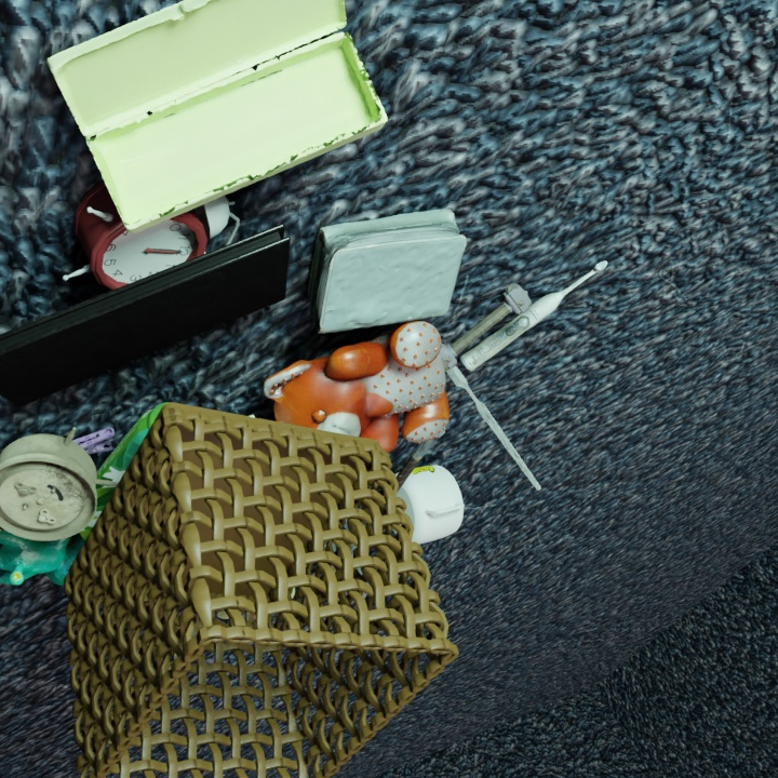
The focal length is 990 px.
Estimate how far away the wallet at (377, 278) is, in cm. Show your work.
Opposite edges: (309, 282), (461, 259)
Actual size ≈ 13.2 cm
Size in the image = √((461 − 309)² + (282 − 259)²) = 154 px
Distance from the camera = focal length × actual size / size in the image = 990 × 13.2 / 154 = 84.9 cm
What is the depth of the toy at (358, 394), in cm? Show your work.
Opposite edges: (275, 419), (453, 354)
Actual size ≈ 18.2 cm
Size in the image = √((453 − 275)² + (419 − 354)²) = 189 px
Distance from the camera = focal length × actual size / size in the image = 990 × 18.2 / 189 = 95.3 cm
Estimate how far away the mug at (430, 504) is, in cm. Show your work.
Opposite edges: (420, 467), (444, 537)
Actual size ≈ 9.4 cm
Size in the image = √((444 − 420)² + (537 − 467)²) = 74 px
Distance from the camera = focal length × actual size / size in the image = 990 × 9.4 / 74 = 125.8 cm
